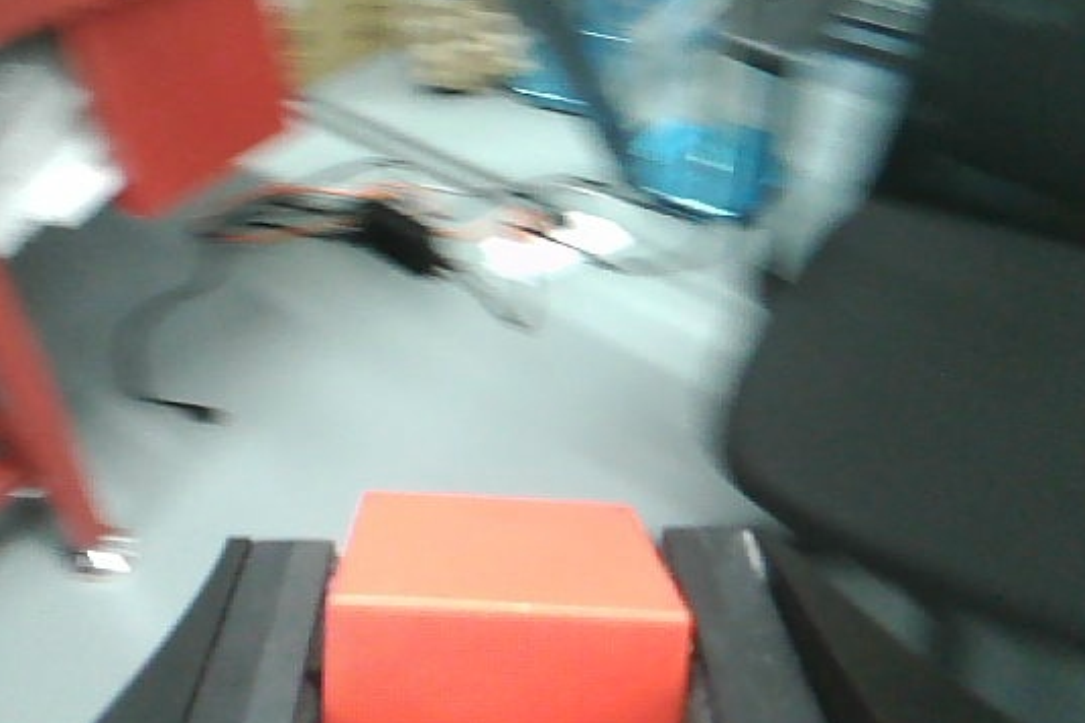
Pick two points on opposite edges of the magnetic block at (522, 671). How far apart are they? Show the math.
Physical span ≈ 3.3 cm
Opposite edges: (326, 671), (687, 671)
Span in the image = 687 - 326 = 361 px
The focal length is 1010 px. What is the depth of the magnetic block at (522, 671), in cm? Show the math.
Depth = focal length × physical span / span in the image = 1010 × 3.3 / 361 = 9.2 cm
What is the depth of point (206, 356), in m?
1.651
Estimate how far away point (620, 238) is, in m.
1.847
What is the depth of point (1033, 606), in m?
0.725
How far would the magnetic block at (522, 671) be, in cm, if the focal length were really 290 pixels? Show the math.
Depth = focal length × physical span / span in the image = 290 × 3.3 / 361 = 2.7 cm
